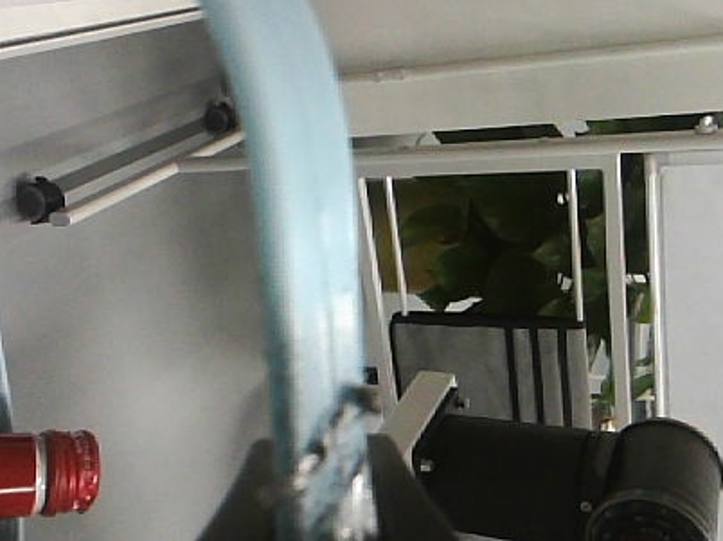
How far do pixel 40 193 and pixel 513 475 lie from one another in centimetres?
74.1

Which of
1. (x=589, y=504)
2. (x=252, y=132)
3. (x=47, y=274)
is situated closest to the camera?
(x=252, y=132)

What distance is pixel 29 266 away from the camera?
104.8 centimetres

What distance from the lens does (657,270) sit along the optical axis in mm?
1045

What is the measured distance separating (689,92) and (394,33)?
14.78 inches

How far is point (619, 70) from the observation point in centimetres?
112.0

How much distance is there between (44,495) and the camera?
27.5cm

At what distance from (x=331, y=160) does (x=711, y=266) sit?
1.01 m

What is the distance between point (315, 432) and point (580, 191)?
1.27m

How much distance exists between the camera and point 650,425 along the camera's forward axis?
0.51m

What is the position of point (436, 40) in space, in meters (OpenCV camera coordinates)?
(0.097, -0.301, 1.164)

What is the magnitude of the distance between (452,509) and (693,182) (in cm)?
63.3

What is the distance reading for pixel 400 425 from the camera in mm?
484

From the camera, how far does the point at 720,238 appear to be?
3.302 feet

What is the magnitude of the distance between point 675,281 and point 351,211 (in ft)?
3.32

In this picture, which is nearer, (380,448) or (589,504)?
(380,448)

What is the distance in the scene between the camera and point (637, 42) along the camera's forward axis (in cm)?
110.4

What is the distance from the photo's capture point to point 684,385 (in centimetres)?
107.7

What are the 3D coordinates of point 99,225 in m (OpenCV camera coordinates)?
(-0.341, -0.058, 1.140)

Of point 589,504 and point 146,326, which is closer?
point 589,504

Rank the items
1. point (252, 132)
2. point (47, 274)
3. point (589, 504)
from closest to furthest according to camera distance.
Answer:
point (252, 132)
point (589, 504)
point (47, 274)

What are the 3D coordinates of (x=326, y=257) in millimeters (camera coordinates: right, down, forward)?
(-4, -1, 91)

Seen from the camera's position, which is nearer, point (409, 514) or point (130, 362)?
point (409, 514)
